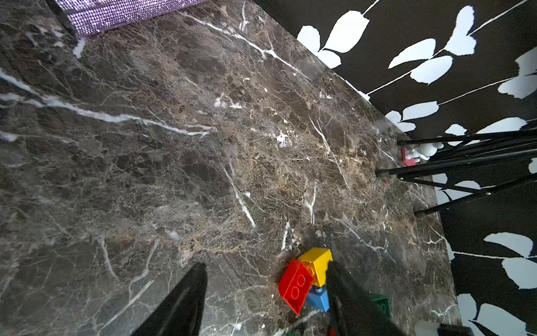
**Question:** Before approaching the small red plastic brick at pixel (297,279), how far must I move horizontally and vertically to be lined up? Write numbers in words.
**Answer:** Right by four centimetres and down by fifteen centimetres.

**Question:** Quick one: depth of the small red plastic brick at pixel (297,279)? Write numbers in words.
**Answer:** Twenty-four centimetres.

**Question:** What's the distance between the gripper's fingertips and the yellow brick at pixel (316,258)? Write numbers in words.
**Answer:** Nineteen centimetres.

